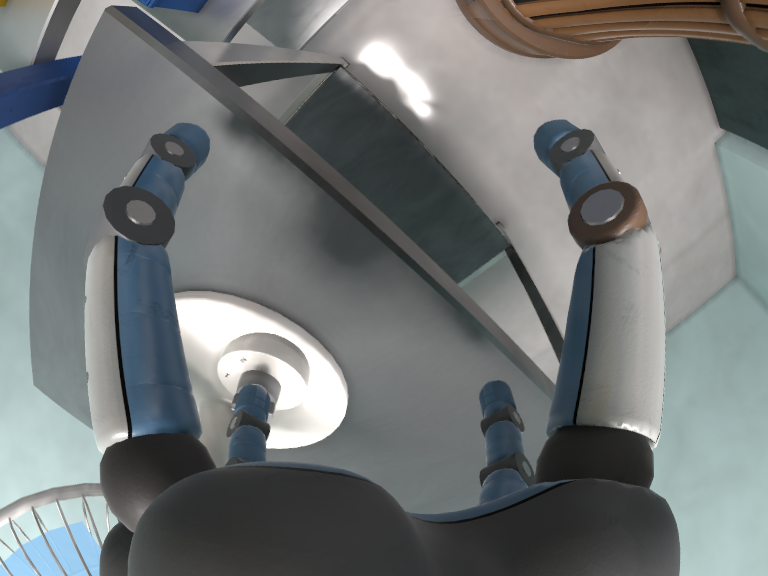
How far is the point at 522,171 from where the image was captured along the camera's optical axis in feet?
4.263

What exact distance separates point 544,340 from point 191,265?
6.454 feet

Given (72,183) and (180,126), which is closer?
(180,126)

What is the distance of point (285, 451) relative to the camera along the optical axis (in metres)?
0.377

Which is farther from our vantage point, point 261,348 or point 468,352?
point 468,352

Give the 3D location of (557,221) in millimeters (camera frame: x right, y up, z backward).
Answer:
(777, 298, -1423)

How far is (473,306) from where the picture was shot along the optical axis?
0.876ft

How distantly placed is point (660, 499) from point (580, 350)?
3.2 centimetres

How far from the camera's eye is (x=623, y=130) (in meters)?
1.148

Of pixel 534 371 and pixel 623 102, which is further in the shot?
pixel 623 102

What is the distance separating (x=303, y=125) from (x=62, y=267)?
947mm

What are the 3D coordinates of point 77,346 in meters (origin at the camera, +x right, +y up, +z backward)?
(-0.349, -0.067, -0.289)

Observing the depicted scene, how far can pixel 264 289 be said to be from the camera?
9.29 inches

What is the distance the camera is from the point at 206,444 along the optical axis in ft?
0.736

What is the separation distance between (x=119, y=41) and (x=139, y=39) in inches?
0.66

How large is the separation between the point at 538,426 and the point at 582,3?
91.4 centimetres

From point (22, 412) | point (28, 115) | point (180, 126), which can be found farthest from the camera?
point (22, 412)

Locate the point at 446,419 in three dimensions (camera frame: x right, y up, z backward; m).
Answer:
(0.062, -0.130, -0.326)

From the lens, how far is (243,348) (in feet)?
0.730

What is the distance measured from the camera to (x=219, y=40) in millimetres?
399

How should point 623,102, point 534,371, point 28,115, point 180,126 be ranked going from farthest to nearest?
1. point 623,102
2. point 534,371
3. point 28,115
4. point 180,126

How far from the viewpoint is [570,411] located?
5.3cm

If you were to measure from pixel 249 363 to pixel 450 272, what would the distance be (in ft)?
3.881
